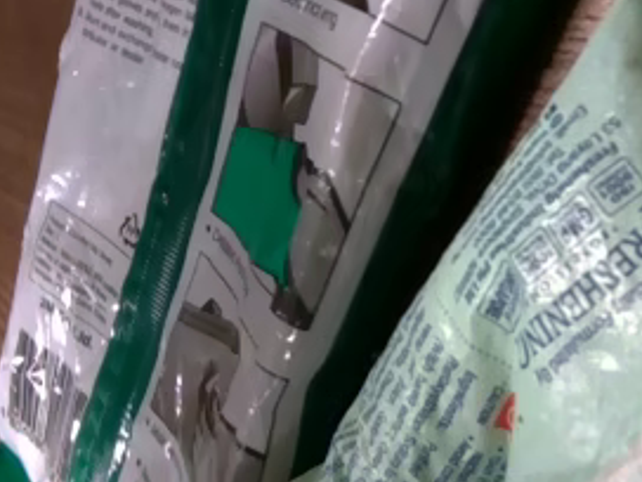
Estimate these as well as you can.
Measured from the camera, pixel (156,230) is 0.170 m away.
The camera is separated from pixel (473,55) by 0.108 m.
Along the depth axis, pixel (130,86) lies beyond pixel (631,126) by 0.111 m.
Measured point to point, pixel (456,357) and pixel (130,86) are 0.122 m apart.
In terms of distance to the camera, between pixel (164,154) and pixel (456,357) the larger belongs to pixel (164,154).
